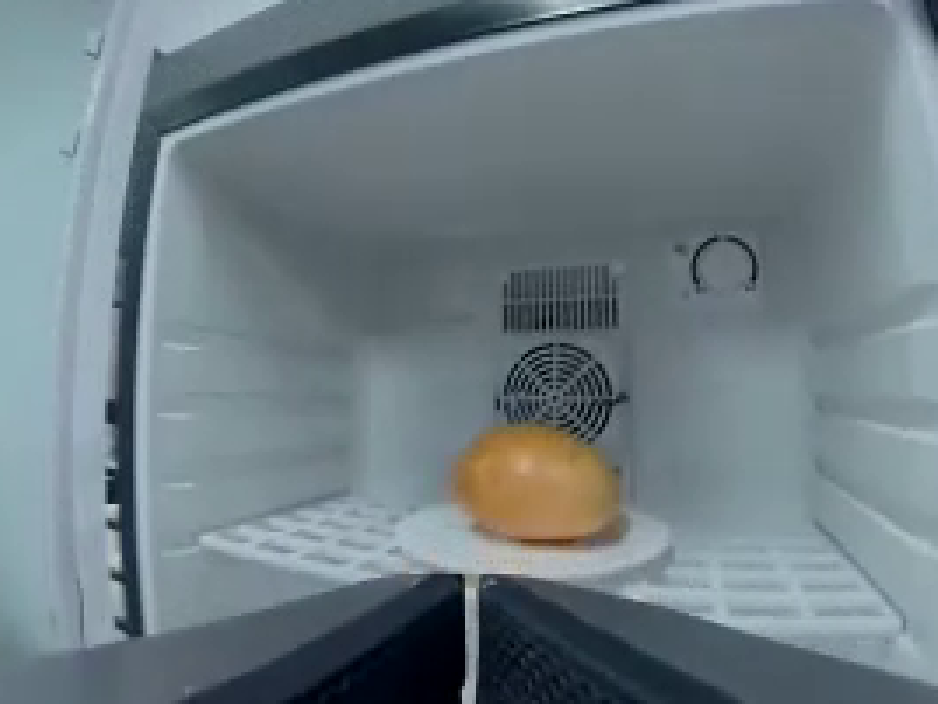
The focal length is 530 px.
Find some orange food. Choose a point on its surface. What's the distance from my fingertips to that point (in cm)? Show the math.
Where the fingertips would meet: pixel (438, 575), depth: about 10.7 cm
Orange food: pixel (530, 481), depth: about 27.6 cm
Ahead = object depth - fingertip depth = 27.6 - 10.7 = 16.9 cm
Right of the fingertips: about 3.9 cm
Down from the fingertips: about 3.0 cm
Total distance = sqrt(ahead^2 + right^2 + down^2) = sqrt(16.9^2 + 3.9^2 + 3.0^2) = 17.6 cm
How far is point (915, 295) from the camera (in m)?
0.163
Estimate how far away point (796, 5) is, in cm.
16.0
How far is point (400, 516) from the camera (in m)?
0.378
